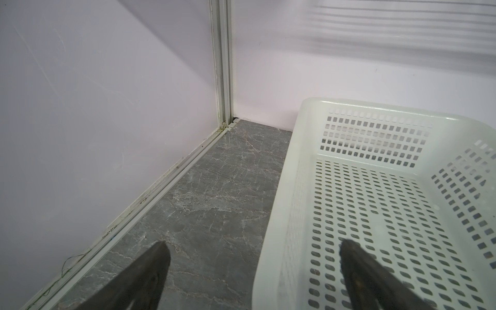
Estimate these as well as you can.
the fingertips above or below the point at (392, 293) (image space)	Above.
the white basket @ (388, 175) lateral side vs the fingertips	Right.
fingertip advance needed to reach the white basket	20.0 centimeters.
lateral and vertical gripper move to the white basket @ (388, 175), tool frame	Right: 25.1 centimeters; down: 8.7 centimeters.
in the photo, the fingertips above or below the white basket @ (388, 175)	Below.
